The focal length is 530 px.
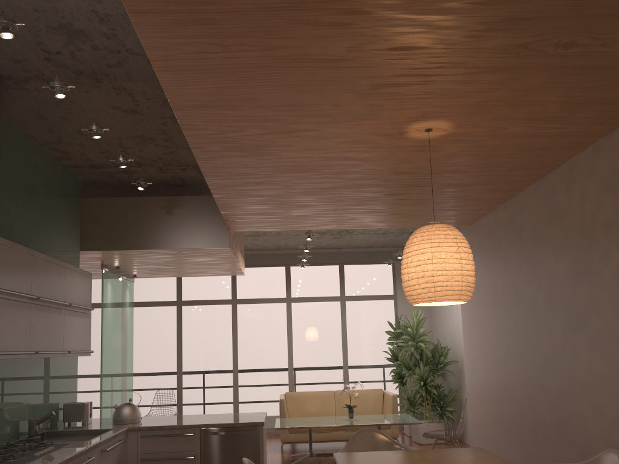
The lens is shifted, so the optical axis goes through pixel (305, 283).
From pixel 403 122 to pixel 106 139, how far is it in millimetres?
2829

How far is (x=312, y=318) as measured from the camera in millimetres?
10002

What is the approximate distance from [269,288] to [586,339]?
22.8 feet

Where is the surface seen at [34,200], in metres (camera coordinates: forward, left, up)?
(4.59, 2.33, 0.71)

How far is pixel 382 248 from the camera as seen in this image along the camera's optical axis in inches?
403

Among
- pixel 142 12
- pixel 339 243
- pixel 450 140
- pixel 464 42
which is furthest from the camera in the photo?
pixel 339 243

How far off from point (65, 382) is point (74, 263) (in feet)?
3.91

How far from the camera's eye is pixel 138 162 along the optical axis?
524 centimetres

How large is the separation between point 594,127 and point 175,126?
3087 mm

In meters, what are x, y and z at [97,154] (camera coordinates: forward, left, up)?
(4.98, 1.95, 1.21)

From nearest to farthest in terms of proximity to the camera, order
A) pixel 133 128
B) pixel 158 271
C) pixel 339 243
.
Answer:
pixel 133 128 < pixel 158 271 < pixel 339 243

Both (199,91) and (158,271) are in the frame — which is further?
(158,271)

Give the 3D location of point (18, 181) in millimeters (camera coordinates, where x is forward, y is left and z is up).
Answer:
(4308, 2318, 826)

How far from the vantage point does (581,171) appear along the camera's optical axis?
3604 mm

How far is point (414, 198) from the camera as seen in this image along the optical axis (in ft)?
15.1

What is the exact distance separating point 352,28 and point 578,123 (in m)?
1.74

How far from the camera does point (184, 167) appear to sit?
5401 mm

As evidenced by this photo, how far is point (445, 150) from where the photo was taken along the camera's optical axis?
350 centimetres

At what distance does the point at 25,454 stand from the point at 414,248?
276 cm

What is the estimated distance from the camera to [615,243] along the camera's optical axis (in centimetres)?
327

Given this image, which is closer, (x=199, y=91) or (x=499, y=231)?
(x=199, y=91)

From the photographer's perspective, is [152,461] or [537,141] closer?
[537,141]

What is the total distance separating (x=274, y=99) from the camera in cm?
270
